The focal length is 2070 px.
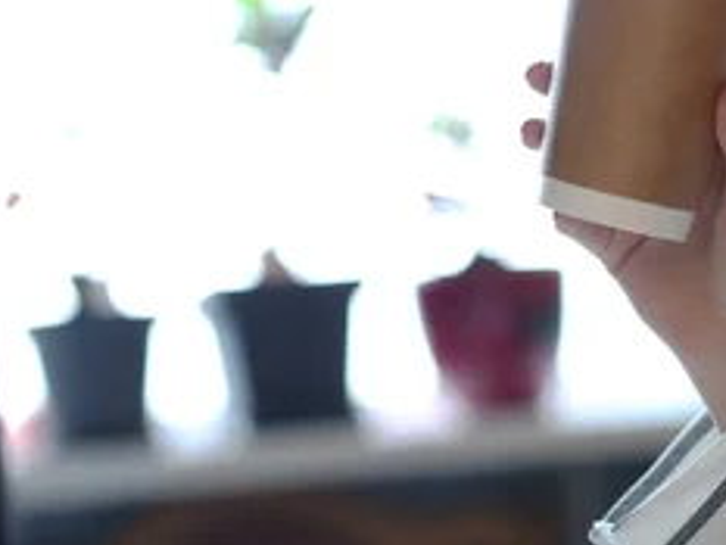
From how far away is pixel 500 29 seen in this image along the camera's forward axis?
2208 mm

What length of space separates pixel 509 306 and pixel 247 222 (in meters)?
0.28

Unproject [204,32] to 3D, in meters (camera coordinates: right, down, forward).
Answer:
(-0.16, -0.24, 2.10)

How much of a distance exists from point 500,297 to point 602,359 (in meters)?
0.30

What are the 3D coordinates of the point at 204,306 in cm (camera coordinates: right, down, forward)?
(-16, 3, 205)

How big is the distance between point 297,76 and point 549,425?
1.49 feet

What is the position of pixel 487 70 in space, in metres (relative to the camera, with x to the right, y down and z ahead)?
(0.13, -0.21, 2.20)

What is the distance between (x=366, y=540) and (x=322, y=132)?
43 cm

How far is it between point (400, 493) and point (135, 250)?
14.5 inches

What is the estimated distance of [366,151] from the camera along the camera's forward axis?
7.05 ft

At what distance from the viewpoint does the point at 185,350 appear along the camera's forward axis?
7.16 ft

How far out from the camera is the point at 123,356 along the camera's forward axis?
6.51ft

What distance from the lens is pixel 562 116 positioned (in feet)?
2.80

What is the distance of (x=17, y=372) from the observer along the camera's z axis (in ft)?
6.86

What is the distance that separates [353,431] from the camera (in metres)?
1.98

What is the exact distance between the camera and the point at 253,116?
2128 mm

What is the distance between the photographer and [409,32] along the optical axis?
7.18ft

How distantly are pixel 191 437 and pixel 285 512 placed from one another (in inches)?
5.4
